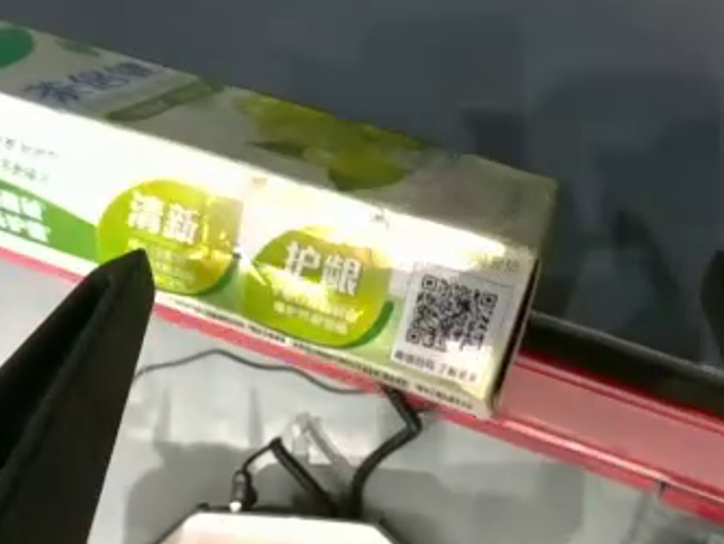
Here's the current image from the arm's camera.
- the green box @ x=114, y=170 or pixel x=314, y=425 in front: The green box @ x=114, y=170
